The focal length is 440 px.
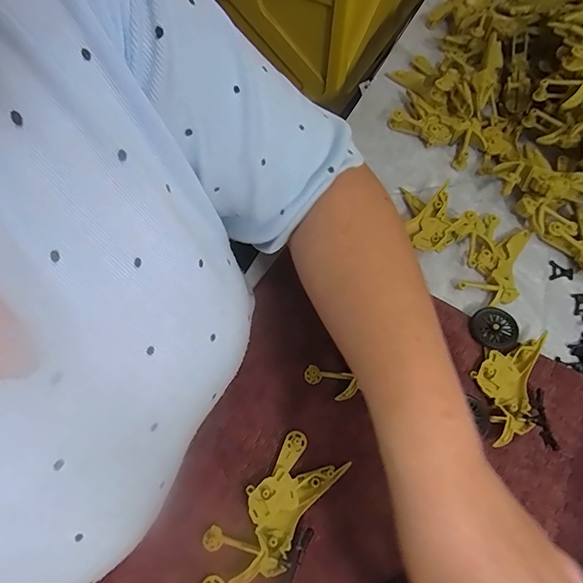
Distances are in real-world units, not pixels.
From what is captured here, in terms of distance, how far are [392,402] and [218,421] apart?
0.526ft

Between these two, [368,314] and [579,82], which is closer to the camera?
[368,314]

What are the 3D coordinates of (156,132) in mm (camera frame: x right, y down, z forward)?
(-68, -80, 221)

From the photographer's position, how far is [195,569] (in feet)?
0.961

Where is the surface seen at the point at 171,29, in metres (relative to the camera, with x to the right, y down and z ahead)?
(-0.057, -0.125, 0.208)

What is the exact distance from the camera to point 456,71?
49.3 cm

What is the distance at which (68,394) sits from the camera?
0.204 m

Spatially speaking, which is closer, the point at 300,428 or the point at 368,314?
the point at 368,314

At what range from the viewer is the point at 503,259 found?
1.338ft

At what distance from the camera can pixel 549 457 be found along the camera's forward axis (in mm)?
334

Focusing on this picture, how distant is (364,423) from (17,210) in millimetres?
274

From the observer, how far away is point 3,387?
182mm

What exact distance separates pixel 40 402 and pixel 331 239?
18.3 centimetres

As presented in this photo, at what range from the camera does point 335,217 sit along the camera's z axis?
28.4 centimetres

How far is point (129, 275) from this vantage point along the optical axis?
0.215m

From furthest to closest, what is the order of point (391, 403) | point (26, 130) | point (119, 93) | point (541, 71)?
point (541, 71) → point (391, 403) → point (119, 93) → point (26, 130)

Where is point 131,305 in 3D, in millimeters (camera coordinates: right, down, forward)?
(-80, 7, 220)

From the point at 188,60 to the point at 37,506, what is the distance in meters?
0.227

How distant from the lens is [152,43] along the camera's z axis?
0.204 metres

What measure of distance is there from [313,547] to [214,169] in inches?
10.31

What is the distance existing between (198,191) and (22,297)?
11.5cm

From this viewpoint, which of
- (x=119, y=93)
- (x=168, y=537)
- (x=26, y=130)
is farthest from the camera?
(x=168, y=537)

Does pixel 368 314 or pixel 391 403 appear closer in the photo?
pixel 391 403
